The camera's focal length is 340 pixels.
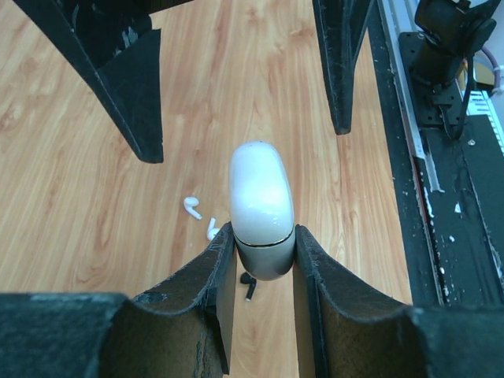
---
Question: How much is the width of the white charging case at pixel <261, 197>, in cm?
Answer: around 2.1 cm

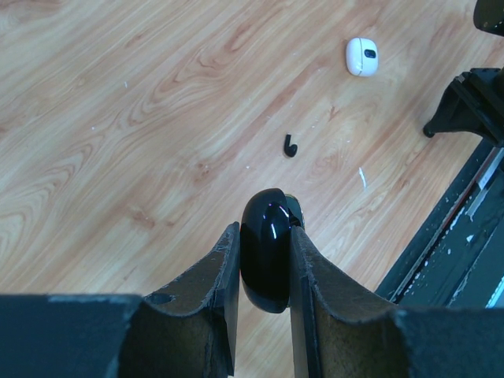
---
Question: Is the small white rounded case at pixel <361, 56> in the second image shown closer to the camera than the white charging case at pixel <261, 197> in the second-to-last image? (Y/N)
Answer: N

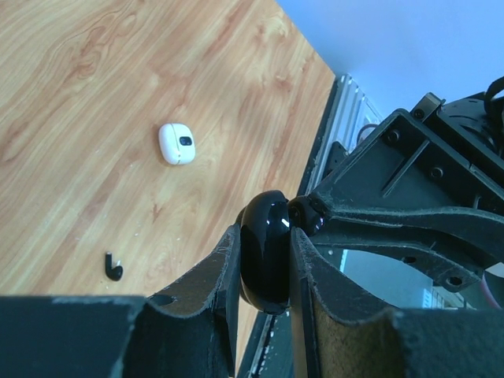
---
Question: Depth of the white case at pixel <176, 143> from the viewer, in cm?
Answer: around 43.2 cm

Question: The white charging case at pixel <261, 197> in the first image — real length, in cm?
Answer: around 5.3 cm

